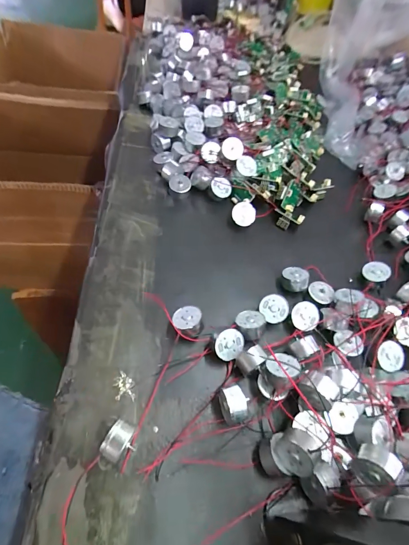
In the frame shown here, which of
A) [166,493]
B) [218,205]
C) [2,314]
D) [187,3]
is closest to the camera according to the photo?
[166,493]

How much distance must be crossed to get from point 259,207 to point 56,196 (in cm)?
33.2

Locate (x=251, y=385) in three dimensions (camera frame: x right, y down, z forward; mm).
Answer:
(36, 85, 227)

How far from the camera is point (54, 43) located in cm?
105.1

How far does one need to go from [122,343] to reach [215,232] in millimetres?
148

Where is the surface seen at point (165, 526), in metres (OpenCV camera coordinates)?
(-0.023, 0.150, 0.178)

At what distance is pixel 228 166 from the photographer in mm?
335

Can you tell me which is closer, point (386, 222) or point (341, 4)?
point (386, 222)

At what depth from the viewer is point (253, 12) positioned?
2.040 feet

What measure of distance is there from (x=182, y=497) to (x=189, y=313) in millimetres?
119

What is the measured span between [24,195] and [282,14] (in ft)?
2.09

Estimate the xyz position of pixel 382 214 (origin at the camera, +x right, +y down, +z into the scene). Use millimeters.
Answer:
(198, -65, 335)

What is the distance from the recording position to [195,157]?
0.34 metres

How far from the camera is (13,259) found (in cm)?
60.7

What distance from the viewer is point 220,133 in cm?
37.4

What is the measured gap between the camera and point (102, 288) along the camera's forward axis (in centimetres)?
25.1

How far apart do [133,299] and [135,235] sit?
0.07 meters

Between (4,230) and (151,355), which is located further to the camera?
(4,230)

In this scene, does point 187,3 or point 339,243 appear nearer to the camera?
point 339,243

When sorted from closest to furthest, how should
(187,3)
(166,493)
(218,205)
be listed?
(166,493) → (218,205) → (187,3)

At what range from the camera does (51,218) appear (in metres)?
0.51

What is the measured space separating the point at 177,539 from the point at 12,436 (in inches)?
6.60

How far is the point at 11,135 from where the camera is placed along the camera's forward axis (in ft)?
2.13
